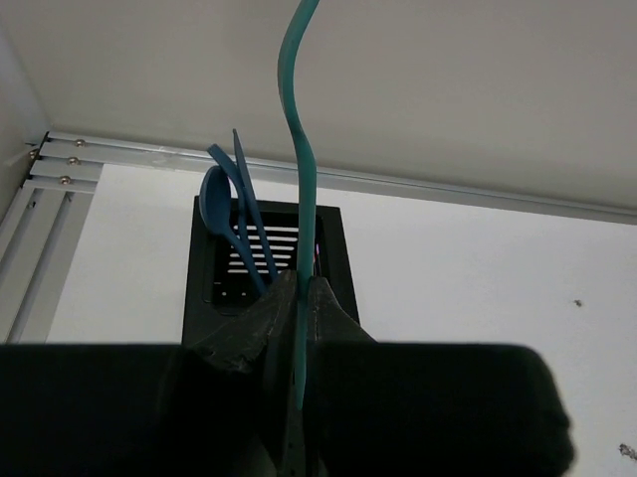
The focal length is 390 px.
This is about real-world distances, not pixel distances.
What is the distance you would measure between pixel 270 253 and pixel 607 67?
1.414 feet

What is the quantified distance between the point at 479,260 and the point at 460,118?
177 millimetres

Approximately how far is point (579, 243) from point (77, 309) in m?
0.625

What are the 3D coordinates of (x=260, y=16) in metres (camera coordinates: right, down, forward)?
(-0.055, -0.214, 0.367)

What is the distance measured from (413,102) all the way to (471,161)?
0.466 feet

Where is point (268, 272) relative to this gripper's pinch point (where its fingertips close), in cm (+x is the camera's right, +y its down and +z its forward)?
(-3.2, 0.7, 15.0)

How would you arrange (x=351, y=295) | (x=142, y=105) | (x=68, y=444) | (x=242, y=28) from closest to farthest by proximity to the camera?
(x=68, y=444) → (x=351, y=295) → (x=242, y=28) → (x=142, y=105)

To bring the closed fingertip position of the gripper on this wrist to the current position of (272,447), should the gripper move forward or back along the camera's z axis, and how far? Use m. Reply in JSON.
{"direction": "back", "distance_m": 0.068}

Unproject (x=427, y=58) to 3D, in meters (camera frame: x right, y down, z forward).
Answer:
(0.115, -0.194, 0.409)

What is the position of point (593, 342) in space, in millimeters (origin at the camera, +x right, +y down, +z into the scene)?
(324, 118, 455)

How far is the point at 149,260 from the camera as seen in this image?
1.231 feet

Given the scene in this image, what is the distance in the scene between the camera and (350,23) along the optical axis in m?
0.375

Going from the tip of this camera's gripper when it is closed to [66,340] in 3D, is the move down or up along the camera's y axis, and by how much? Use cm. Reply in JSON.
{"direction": "down", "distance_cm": 6.4}

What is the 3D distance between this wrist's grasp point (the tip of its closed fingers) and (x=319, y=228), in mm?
144

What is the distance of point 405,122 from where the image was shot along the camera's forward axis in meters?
0.479

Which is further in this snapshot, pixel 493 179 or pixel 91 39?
pixel 493 179

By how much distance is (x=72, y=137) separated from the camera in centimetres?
45.5

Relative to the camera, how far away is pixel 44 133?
0.452 m

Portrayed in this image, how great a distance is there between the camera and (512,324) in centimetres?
44.0

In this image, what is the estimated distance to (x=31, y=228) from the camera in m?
0.383

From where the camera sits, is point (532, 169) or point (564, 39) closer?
point (564, 39)

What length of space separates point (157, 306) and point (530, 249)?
465 mm

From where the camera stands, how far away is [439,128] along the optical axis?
489 millimetres

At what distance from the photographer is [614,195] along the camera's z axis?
61.9 cm

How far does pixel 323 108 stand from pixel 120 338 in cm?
32.1

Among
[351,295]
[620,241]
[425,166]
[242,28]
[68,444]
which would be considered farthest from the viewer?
[620,241]

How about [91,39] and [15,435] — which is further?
[91,39]
